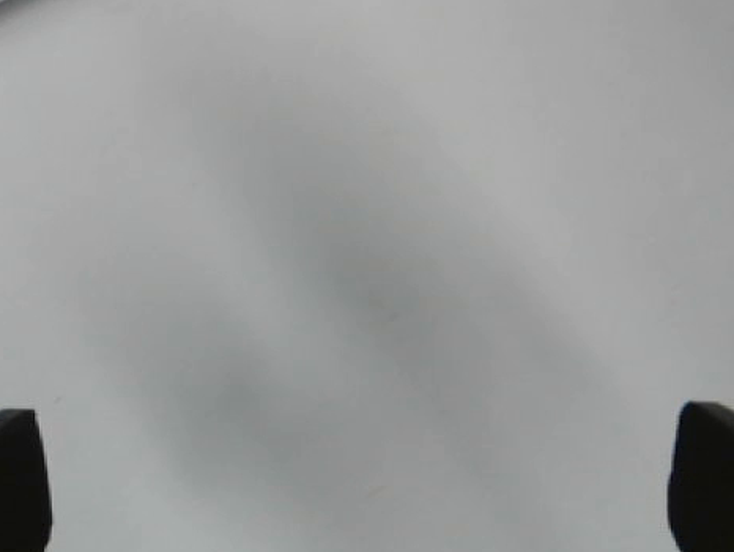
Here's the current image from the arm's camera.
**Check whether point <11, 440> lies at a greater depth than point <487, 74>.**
no

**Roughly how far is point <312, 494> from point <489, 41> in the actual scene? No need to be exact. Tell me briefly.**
Estimated: 0.20 m.

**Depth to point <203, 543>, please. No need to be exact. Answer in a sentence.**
The depth is 0.29 m.

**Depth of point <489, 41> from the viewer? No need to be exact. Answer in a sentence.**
It's 0.33 m away.

